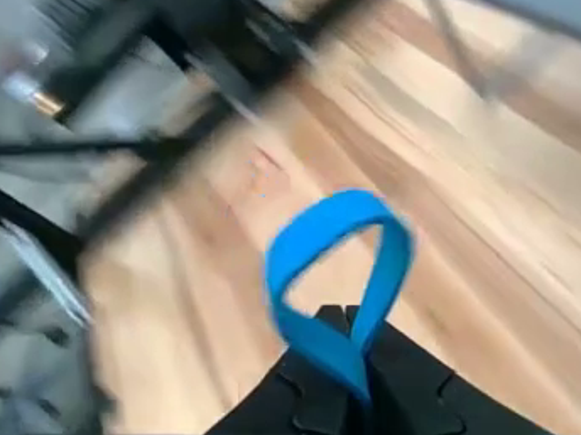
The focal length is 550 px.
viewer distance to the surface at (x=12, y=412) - 182.7 cm
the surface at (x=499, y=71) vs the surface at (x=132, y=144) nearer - the surface at (x=499, y=71)
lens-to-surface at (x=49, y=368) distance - 192.0 cm
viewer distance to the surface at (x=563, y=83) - 46.6 cm
